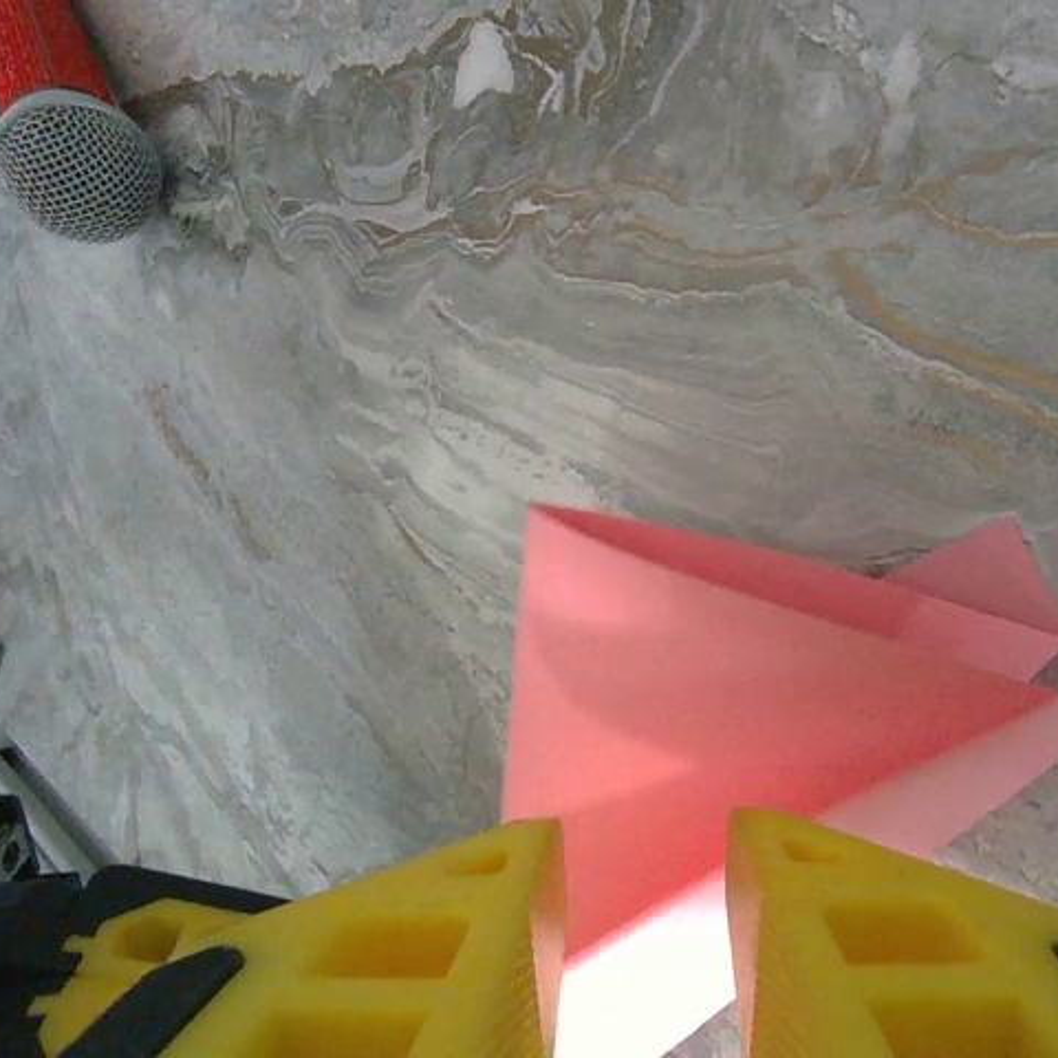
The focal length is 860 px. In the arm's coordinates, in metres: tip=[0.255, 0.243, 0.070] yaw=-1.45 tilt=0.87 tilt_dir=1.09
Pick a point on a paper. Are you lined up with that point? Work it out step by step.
Paper: at (702, 677)
Spot straight below the gripper: (846, 774)
Gap right in the image ≈ -0.024 m
Gap up in the image ≈ 0.012 m
Image right, in the arm's axes = (cos(yaw), sin(yaw)) = (cos(-1.45), sin(-1.45)) = (0.121, -0.993)
Image up, in the arm's axes = (-sin(yaw), cos(yaw)) = (0.993, 0.121)
Move = gap right × image right + gap up × image up = -0.024 × (0.121, -0.993) + 0.012 × (0.993, 0.121) = (0.009, 0.025) m
Target = tip + move = (0.255, 0.243) + (0.009, 0.025) = (0.264, 0.268) m
Length of the move = √(0.009² + 0.025²) = 0.027 m
Lined up (within 0.02 m)? 0.027 ≥ 0.02, so no
